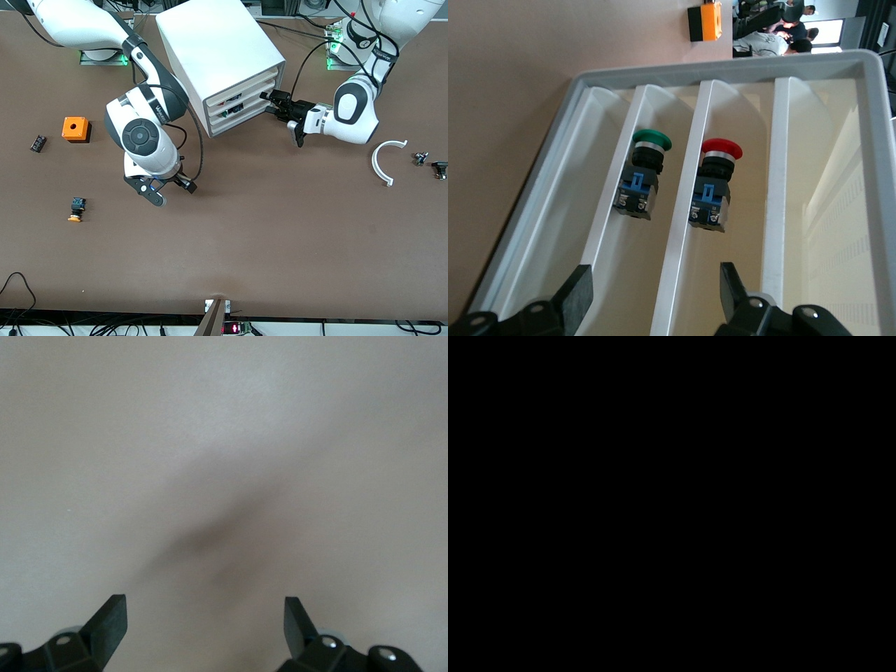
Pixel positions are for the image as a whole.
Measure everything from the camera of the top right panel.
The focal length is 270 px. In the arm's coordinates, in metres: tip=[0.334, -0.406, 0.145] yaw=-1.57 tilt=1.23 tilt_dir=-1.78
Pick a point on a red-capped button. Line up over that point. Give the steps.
Red-capped button: at (718, 186)
Where the gripper would land: (482, 234)
Offset right in the image ≈ 0.072 m
Offset up in the image ≈ 0.034 m
Image right, in the arm's axes = (cos(yaw), sin(yaw)) = (cos(-1.57), sin(-1.57)) = (0.001, -1.000)
Image up, in the arm's axes = (-sin(yaw), cos(yaw)) = (1.000, 0.001)
Move = offset right × image right + offset up × image up = 0.072 × (0.001, -1.000) + 0.034 × (1.000, 0.001) = (0.034, -0.072) m
Goal = tip + move = (0.334, -0.406) + (0.034, -0.072) = (0.368, -0.478) m
Distance to move = √(0.034² + (-0.072)²) = 0.080 m
Lined up to begin with (within 0.02 m)? 0.080 ≥ 0.02, so no
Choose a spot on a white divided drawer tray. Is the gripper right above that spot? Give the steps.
White divided drawer tray: at (728, 69)
Where the gripper would land: (482, 234)
Offset right in the image ≈ 0.126 m
Offset up in the image ≈ 0.123 m
Image right, in the arm's axes = (cos(yaw), sin(yaw)) = (cos(-1.57), sin(-1.57)) = (0.001, -1.000)
Image up, in the arm's axes = (-sin(yaw), cos(yaw)) = (1.000, 0.001)
Move = offset right × image right + offset up × image up = 0.126 × (0.001, -1.000) + 0.123 × (1.000, 0.001) = (0.123, -0.126) m
Goal = tip + move = (0.334, -0.406) + (0.123, -0.126) = (0.457, -0.532) m
Distance to move = √(0.123² + (-0.126)²) = 0.176 m
Lined up (within 0.02 m)? 0.176 ≥ 0.02, so no
